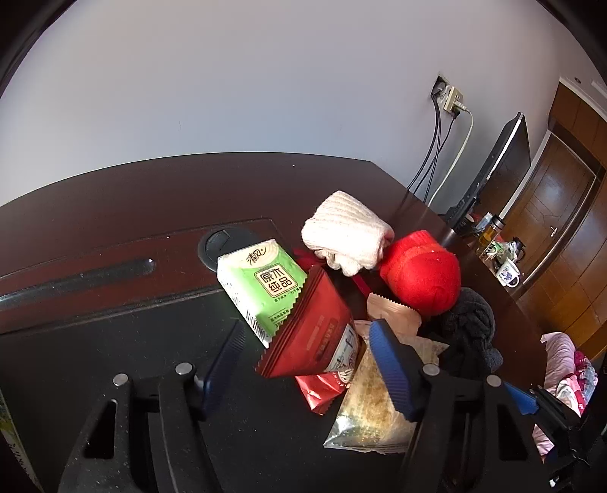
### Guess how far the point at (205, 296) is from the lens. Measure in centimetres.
15.7 cm.

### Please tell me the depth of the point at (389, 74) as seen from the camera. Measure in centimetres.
34.6 cm.

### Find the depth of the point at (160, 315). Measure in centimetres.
13.5 cm.

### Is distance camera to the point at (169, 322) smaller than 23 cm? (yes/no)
Yes.

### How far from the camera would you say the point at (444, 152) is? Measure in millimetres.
628 mm.

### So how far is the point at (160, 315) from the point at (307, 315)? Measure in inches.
4.1 in.

